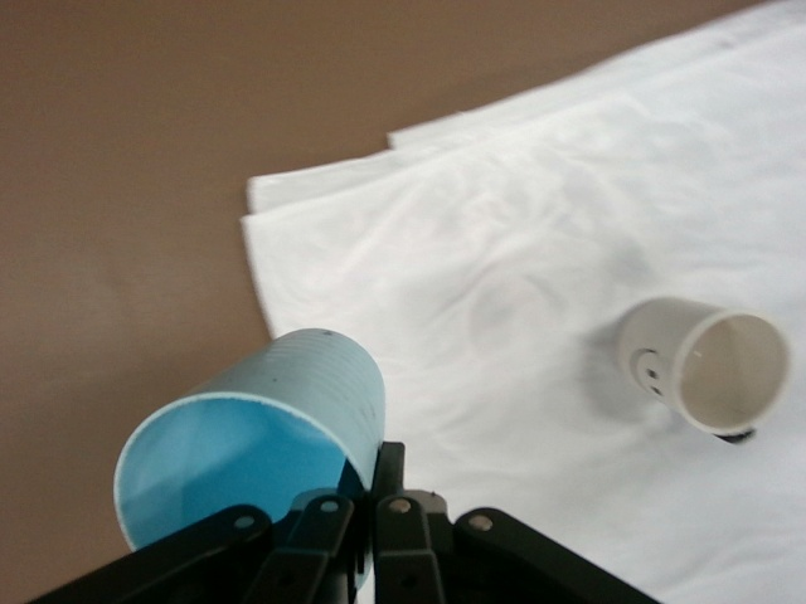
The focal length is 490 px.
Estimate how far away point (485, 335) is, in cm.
41.3
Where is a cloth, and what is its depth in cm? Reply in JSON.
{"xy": [482, 252], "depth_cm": 40.3}
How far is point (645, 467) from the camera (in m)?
0.441
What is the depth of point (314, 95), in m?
0.381
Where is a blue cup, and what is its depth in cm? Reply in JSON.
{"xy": [265, 434], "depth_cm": 20.6}
